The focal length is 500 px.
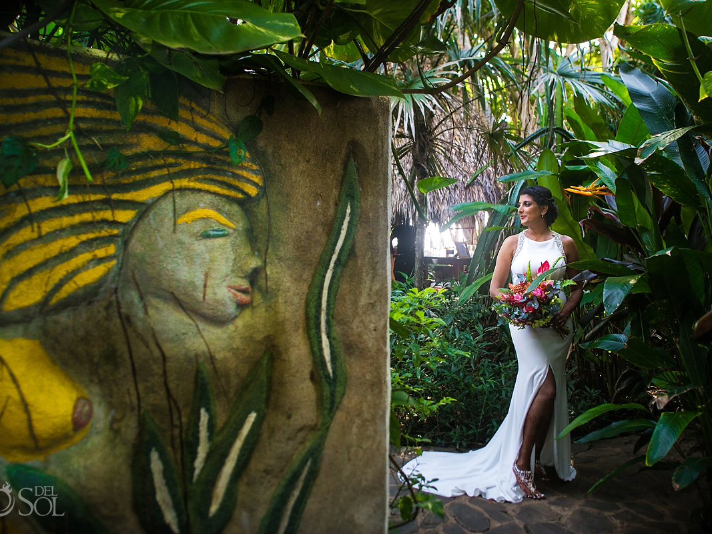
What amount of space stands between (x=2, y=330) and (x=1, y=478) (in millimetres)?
307

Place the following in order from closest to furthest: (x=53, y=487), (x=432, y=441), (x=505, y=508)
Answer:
(x=53, y=487) → (x=505, y=508) → (x=432, y=441)

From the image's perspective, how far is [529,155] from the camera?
15.6 ft

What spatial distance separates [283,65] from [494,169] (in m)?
4.44

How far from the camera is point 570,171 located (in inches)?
119

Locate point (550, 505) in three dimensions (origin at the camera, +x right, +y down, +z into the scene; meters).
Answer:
(1.04, 1.27, 2.66)

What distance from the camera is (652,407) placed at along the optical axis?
2216 mm

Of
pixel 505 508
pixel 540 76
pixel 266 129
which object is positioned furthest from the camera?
pixel 540 76

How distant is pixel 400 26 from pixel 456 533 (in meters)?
2.17

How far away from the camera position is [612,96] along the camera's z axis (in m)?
4.49

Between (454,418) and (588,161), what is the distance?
7.22 feet

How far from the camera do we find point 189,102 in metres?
1.24

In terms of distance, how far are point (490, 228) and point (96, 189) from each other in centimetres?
282

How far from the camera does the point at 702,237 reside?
2.35 m

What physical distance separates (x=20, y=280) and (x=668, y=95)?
2470mm

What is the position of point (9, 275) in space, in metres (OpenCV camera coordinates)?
(-0.74, 0.02, 1.10)

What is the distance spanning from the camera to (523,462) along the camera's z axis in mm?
2841

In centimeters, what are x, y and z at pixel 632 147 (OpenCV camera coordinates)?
(119, -51, 213)

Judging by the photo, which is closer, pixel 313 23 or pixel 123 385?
pixel 123 385

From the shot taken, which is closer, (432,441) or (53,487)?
(53,487)

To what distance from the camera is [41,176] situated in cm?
113

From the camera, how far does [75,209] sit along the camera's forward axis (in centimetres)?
116

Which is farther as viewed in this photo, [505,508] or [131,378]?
[505,508]
